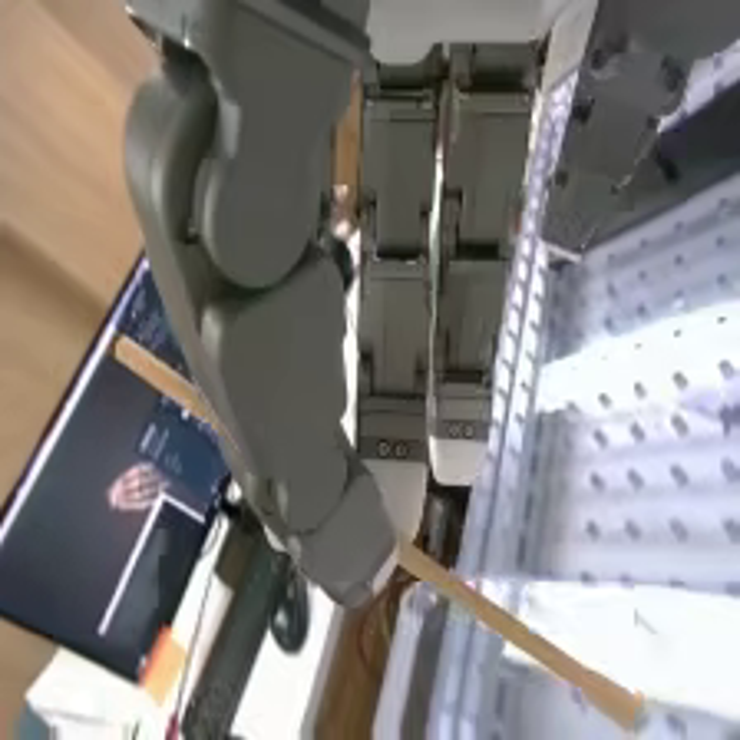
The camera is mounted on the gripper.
Checking: how far is pixel <523, 249> from my camera right now?
48.2 cm
checking depth order, pixel <404, 652> or pixel <513, 447> nearer the camera?
pixel <404, 652>
What depth would a depth sensor at the camera report for pixel <355, 622>?
174.9 cm
Between pixel <120, 133> and pixel <517, 404>, how far is it?
269.4 cm
Estimate the camera's range to pixel <517, 404>.
40.0 cm
Between pixel <113, 153> and pixel <404, 652>, how far is it?
270.3 cm
